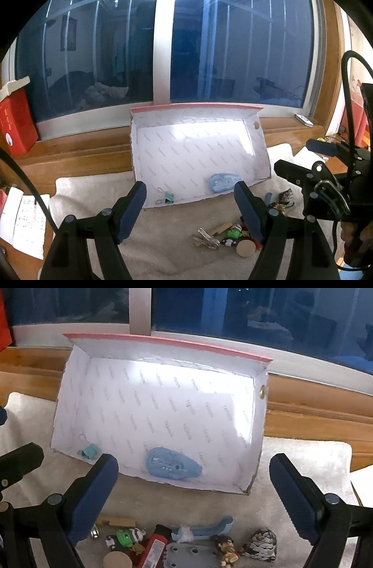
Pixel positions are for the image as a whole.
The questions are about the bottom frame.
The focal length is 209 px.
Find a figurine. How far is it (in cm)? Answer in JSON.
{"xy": [228, 549], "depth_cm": 17.7}
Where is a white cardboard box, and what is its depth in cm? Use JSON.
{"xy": [160, 405], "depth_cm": 29.3}
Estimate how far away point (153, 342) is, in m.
0.233
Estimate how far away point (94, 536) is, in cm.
18.4
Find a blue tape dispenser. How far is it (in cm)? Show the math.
Location: (172, 467)
Endpoints: (145, 457), (200, 475)
Apparent span = √((200 − 145)² + (475 − 457)²) = 58 px
Actual span ≈ 7.6 cm
Distance = focal length × actual span / apparent span = 209 × 7.6 / 58 = 27.4 cm
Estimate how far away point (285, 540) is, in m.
0.199
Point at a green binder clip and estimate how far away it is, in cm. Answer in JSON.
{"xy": [90, 450], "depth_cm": 26.6}
